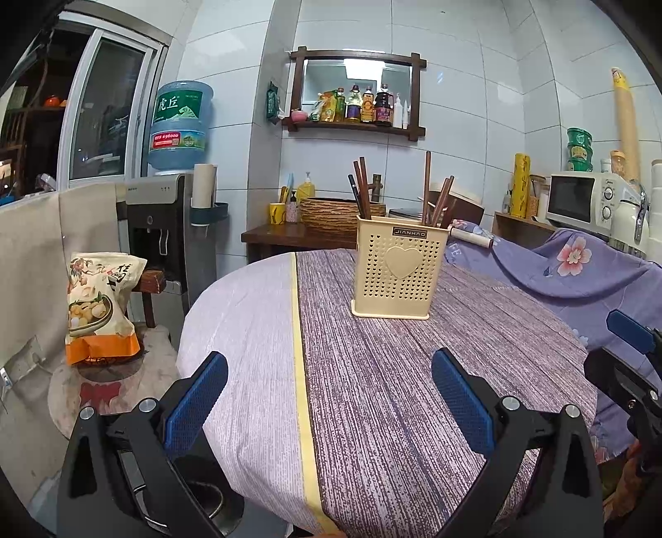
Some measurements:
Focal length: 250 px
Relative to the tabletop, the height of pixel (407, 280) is 7 cm.
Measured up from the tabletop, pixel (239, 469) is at 0 cm.
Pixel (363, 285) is 5 cm above the tabletop.
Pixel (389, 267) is 8 cm above the tabletop.
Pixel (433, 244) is 13 cm above the tabletop.
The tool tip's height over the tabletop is 12 cm.
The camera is 19 cm above the tabletop.
